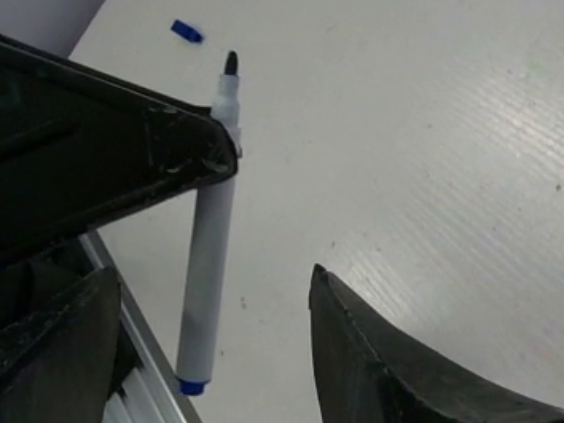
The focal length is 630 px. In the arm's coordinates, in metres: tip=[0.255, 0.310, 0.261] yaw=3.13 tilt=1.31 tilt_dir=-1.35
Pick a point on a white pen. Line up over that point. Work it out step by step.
White pen: pixel (212, 217)
Spot straight below the gripper: (534, 365)
Gap right in the image ≈ 0.001 m
Gap up in the image ≈ 0.016 m
Image right, in the arm's axes = (cos(yaw), sin(yaw)) = (cos(3.13), sin(3.13)) = (-1.000, 0.012)
Image up, in the arm's axes = (-sin(yaw), cos(yaw)) = (-0.012, -1.000)
Move = gap right × image right + gap up × image up = 0.001 × (-1.000, 0.012) + 0.016 × (-0.012, -1.000) = (-0.001, -0.016) m
Target = tip + move = (0.255, 0.310) + (-0.001, -0.016) = (0.254, 0.294) m
Length of the move = √((-0.001)² + (-0.016)²) = 0.016 m
Lined up already (within 0.02 m)? 0.016 < 0.02, so yes
